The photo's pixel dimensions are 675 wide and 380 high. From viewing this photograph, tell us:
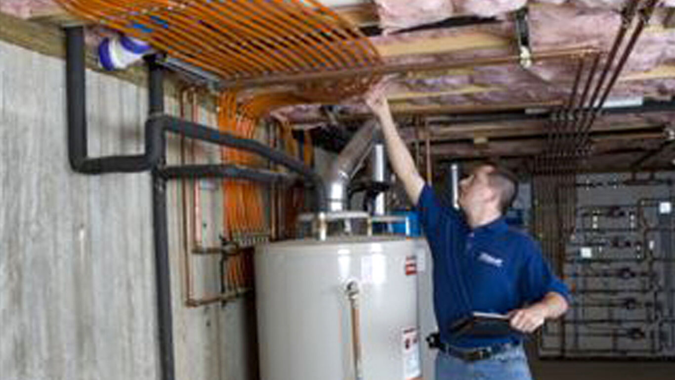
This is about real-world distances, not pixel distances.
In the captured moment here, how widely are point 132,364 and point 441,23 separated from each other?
1.39 m

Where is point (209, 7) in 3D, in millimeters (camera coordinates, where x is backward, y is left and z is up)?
(-1811, 318, 452)

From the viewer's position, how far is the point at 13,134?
172cm

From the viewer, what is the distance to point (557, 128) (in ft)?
13.4

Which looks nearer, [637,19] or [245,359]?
[637,19]

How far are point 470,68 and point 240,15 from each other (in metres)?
1.08

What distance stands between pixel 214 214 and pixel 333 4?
110cm

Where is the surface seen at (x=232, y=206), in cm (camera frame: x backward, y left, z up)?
(-288, 41, -7)

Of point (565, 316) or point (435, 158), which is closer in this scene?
point (435, 158)

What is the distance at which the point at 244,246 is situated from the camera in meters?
2.94

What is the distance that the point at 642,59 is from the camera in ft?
8.66

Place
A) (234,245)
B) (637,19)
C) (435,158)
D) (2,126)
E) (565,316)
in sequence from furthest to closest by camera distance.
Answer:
(565,316)
(435,158)
(234,245)
(637,19)
(2,126)

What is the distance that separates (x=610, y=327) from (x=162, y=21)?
260 inches

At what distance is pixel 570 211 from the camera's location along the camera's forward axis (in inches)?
295

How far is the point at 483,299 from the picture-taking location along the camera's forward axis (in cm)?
268

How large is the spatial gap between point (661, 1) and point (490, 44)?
590 mm

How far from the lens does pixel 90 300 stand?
200 cm

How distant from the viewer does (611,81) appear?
2.73m

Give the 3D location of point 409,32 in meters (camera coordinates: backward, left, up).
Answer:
(-2.34, -0.23, 0.50)

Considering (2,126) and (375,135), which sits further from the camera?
(375,135)

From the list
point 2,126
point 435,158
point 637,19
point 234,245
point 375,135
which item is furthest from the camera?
point 435,158

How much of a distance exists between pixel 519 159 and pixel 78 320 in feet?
16.8

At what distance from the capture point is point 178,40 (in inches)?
82.7
